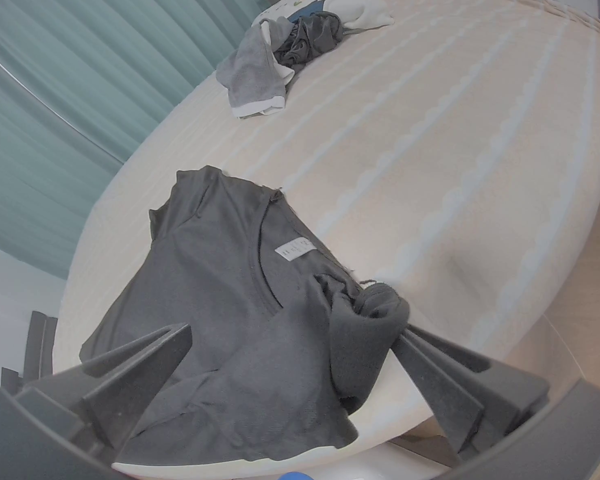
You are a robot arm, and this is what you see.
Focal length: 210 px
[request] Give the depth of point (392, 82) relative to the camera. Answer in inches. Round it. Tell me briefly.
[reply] The range from the camera to point (392, 82) is 9 inches.
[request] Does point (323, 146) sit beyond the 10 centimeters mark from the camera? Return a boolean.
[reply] true
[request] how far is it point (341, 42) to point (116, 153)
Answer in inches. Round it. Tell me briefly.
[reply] Taking depth into account, point (341, 42) and point (116, 153) are 65 inches apart.
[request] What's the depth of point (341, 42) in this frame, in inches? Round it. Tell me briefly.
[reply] From the lens, point (341, 42) is about 14 inches away.
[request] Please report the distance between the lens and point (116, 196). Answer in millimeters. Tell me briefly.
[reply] Point (116, 196) has a depth from the camera of 701 millimeters.
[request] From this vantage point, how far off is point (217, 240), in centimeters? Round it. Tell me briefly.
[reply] From the viewpoint of this photo, point (217, 240) is 25 centimeters away.
